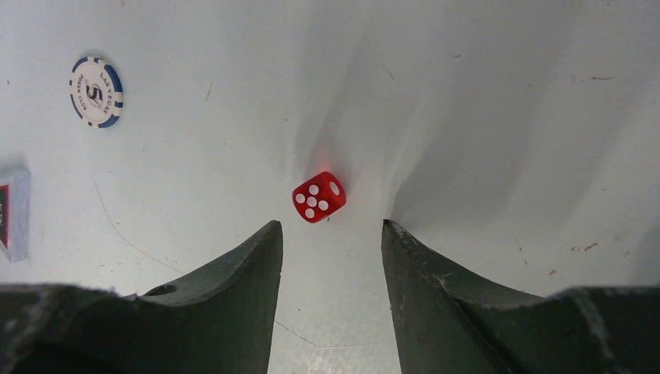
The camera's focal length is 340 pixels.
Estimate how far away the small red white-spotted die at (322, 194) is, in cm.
15.6
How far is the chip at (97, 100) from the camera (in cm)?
18.9
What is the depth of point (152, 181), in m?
0.194
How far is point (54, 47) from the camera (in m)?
0.199
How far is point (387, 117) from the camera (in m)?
0.141
